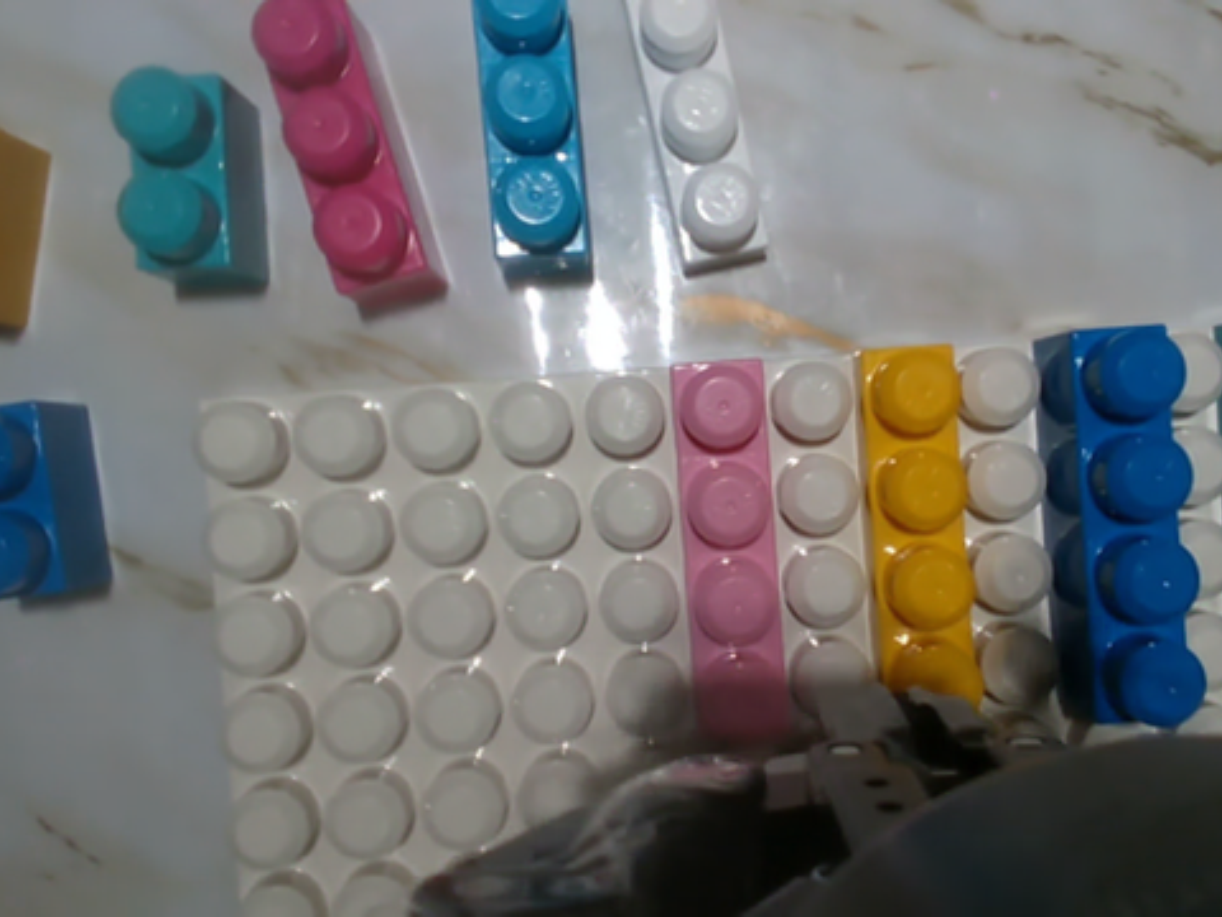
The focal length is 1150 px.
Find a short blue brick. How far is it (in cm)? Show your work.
Position in the image: (11, 449)
Edge pixels: (1, 405), (30, 596)
Apparent span = sqrt((30 - 1)**2 + (596 - 405)**2) = 193 px
True span ~ 6.2 cm
Distance from the camera = focal length * true span / apparent span = 1150 * 6.2 / 193 = 36.9 cm
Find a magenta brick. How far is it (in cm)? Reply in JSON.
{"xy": [339, 131], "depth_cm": 36.0}
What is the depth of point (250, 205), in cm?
39.9
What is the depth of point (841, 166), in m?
0.425
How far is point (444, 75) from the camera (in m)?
0.418
